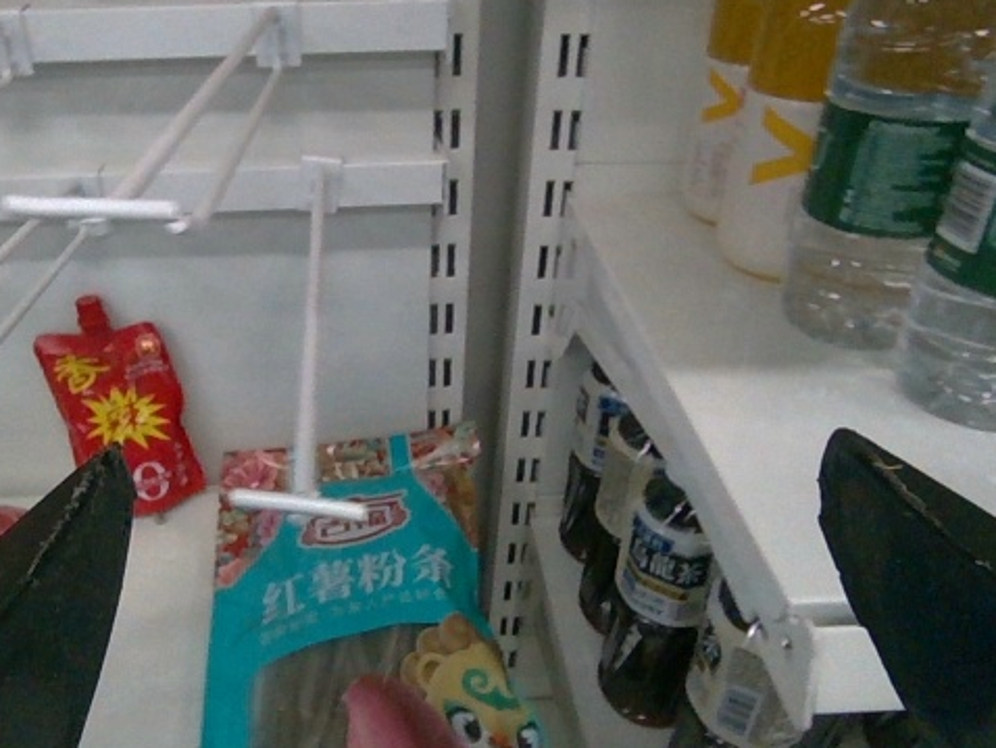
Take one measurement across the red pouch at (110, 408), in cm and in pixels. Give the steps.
Actual size ~ 8.6 cm
Edges: (67, 425), (178, 383)
Apparent size = sqrt((178 - 67)**2 + (425 - 383)**2) = 119 px
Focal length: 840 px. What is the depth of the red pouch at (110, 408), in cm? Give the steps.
Depth = focal length * actual size / apparent size = 840 * 8.6 / 119 = 60.7 cm
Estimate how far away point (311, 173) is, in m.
0.517
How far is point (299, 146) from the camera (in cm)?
53.2
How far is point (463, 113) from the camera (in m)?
0.550
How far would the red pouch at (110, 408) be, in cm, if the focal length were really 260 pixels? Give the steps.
Depth = focal length * actual size / apparent size = 260 * 8.6 / 119 = 18.8 cm
